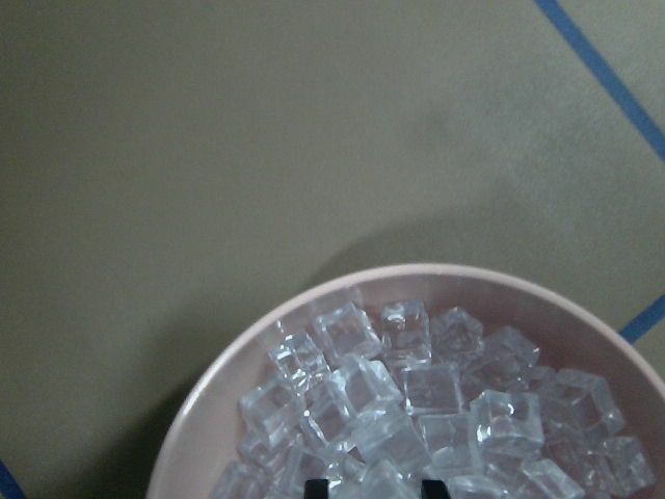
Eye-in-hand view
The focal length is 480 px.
The z-distance from the camera to the surface at (x=456, y=162) is 27.0 centimeters.
Relative to the camera, the surface at (x=515, y=181) sits at a depth of 27.0 centimeters.
Looking through the camera, the surface at (x=398, y=97) is about 27.3 centimeters away.
Between the surface at (x=337, y=397) and the surface at (x=123, y=260), the one that lies farther from the camera is the surface at (x=123, y=260).
In this image, the depth of the surface at (x=153, y=441) is roughly 26.2 centimeters.
The estimated distance from the surface at (x=456, y=162) to the surface at (x=337, y=397) is 14.5 centimeters.
The camera depth at the surface at (x=376, y=112) is 27.3 centimeters.
distance from the surface at (x=398, y=97) to the surface at (x=515, y=181) is roughly 8.1 centimeters
